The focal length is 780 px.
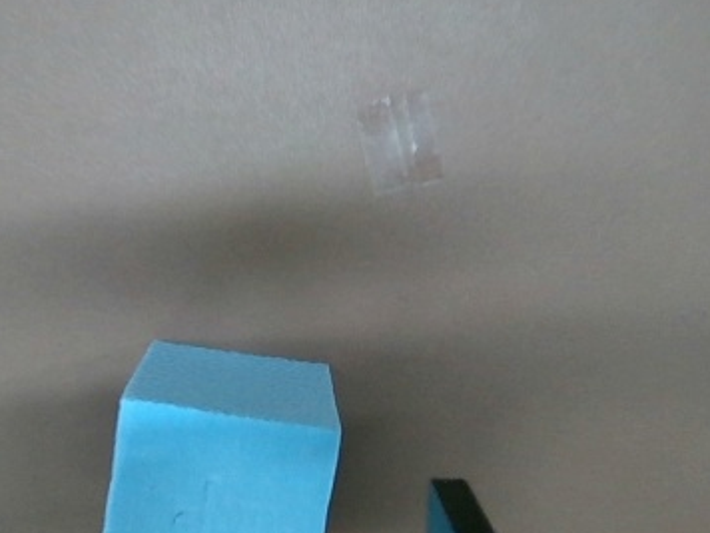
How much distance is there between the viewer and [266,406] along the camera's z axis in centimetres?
21.8

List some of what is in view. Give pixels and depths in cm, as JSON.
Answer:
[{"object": "blue block", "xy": [214, 500], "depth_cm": 21.1}]

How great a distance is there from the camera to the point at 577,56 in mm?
252

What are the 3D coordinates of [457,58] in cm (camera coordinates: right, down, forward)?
(3.2, -6.6, 24.8)

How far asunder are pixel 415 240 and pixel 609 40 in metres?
0.088

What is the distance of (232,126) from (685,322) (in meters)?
0.163

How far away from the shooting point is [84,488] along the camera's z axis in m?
0.263

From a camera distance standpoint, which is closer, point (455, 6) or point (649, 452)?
point (455, 6)

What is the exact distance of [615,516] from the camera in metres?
0.283

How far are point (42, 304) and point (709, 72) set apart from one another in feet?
0.753

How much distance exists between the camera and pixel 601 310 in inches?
10.58

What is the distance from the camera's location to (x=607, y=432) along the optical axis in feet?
0.909

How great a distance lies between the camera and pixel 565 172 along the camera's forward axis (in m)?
0.259

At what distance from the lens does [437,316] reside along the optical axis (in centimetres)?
26.4

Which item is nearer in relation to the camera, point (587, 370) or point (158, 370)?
point (158, 370)

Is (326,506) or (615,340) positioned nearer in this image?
(326,506)

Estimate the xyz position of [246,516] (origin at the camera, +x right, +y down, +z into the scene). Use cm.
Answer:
(-3.0, 6.7, 21.3)

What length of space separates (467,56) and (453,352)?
0.097m
